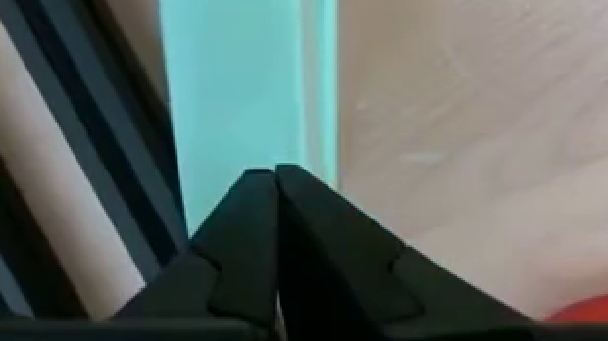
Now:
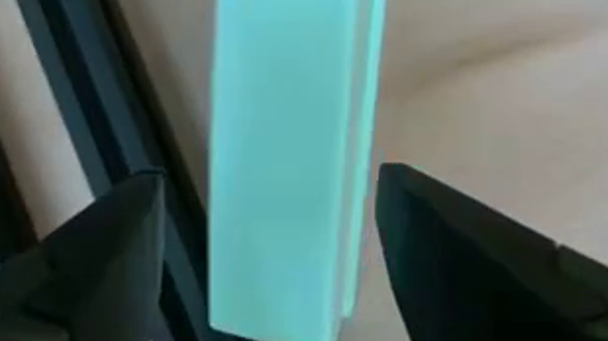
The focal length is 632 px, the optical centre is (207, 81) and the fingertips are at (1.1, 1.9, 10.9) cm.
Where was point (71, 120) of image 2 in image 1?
[29, 56]
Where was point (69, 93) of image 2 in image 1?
[23, 26]
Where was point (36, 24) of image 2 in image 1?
out of view
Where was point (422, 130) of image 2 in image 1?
[393, 16]
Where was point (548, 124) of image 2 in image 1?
out of view
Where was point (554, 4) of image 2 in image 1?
out of view
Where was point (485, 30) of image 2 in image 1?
out of view
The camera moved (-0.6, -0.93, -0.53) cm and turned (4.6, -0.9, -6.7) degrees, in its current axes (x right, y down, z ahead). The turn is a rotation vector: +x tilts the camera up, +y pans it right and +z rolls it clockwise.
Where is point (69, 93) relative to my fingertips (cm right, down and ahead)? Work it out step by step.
Match in image 1: (23, 26)
Lens distortion: small
Corrected for the turn = (23, 26) rotated by (-4.6, 0.9, 6.7) degrees = (39, 57)
Disparity in y = 57 - 93 = -36 px
Pixels from centre = 57 - 81 = -24 px
Depth = (focal length * move down - pixels from centre * move ahead) / disparity = (632 * (-0.93) - (-24) * (-0.53)) / (-36) = (-587.76 - 12.72) / (-36) = -600.48 / (-36) = 16.7 cm
Right of the camera = (x - centre x) * depth / focal length = (69 - 207) * 16.7 / 632 = -3.6 cm
Down from the camera = (y - centre y) * depth / focal length = (93 - 81) * 16.7 / 632 = 0.3 cm
Offset = (right, down, depth) - fingertips = (-3.6, 0.3, 16.7) - (1.1, 1.9, 10.9) = (-4.7, -1.6, 5.8) cm
Would the fingertips close on that exact spot? no
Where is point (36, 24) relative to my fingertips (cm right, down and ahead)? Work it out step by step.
Match in image 1: out of view, so can't triangulate
Estimated depth: about 15.9 cm
Right of the camera = (x - centre x) * depth / focal length = (36 - 207) * 15.9 / 632 = -4.3 cm
Down from the camera = (y - centre y) * depth / focal length = (24 - 81) * 15.9 / 632 = -1.4 cm
Offset = (right, down, depth) - fingertips = (-4.3, -1.4, 15.9) - (1.1, 1.9, 10.9) = (-5.4, -3.3, 5.0) cm
Would the fingertips close on that exact spot? no
